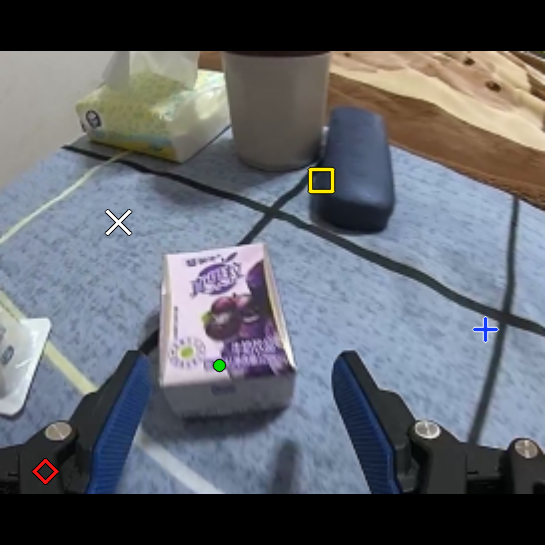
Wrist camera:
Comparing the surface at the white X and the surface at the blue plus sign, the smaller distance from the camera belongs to the surface at the blue plus sign.
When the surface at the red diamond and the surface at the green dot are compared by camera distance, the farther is the surface at the green dot.
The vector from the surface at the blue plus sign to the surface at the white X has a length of 25.4 centimeters.
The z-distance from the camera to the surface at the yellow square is 25.5 centimeters.
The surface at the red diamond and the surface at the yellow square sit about 24.0 centimeters from each other.
